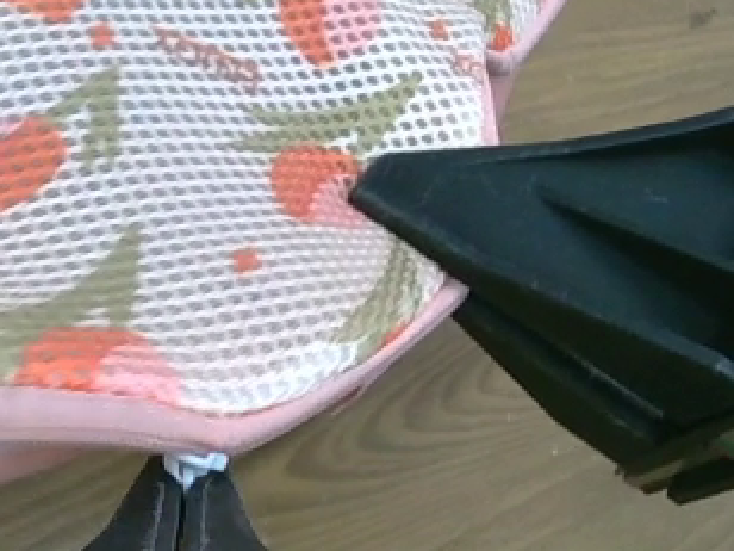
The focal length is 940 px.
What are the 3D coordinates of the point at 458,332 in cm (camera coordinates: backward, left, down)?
(-34.7, -3.2, 2.1)

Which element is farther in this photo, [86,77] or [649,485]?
[649,485]

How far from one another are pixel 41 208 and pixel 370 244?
59mm

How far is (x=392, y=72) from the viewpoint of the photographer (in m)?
0.194

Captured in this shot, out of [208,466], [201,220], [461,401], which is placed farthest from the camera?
[461,401]

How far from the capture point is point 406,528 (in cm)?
30.5

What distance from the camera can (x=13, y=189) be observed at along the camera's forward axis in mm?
145

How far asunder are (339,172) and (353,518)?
5.91 inches

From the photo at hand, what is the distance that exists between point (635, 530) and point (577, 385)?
202mm

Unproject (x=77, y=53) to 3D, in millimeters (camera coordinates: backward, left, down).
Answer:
(-164, 51, -39)

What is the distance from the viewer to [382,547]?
0.296 metres

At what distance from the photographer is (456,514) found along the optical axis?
1.049 feet

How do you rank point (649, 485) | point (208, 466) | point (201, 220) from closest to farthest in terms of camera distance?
point (208, 466)
point (201, 220)
point (649, 485)

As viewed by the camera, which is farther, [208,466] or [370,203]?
[370,203]

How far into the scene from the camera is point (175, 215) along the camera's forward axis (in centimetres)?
15.2

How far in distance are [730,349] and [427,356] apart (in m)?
0.161

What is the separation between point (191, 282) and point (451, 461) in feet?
0.654

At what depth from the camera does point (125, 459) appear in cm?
25.2

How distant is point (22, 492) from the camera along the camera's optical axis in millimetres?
231

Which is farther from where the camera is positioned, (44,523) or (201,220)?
(44,523)

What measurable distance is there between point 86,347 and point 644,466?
12.7 cm

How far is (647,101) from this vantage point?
0.468m

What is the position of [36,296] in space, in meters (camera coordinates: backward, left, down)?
(-0.133, 0.049, 0.003)
